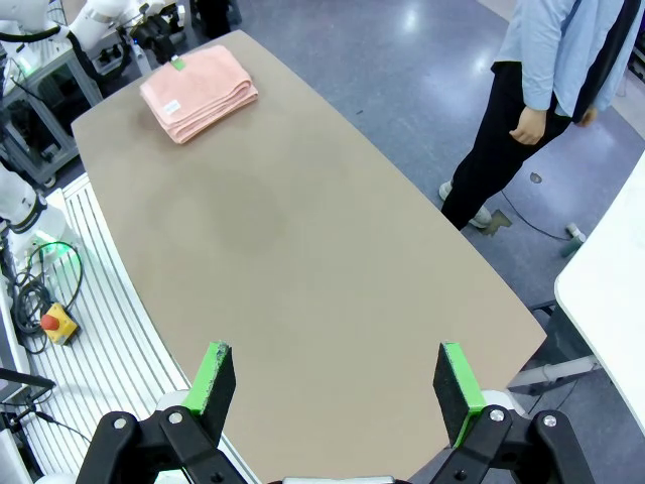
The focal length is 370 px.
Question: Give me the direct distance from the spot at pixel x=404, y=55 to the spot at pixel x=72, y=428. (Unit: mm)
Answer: 2619

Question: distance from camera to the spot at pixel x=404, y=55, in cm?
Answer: 221.2

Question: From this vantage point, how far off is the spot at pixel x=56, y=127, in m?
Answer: 1.574

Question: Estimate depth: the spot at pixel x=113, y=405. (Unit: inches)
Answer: 27.2

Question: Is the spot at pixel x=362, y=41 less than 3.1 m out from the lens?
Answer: Yes.

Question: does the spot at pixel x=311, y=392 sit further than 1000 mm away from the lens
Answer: No.

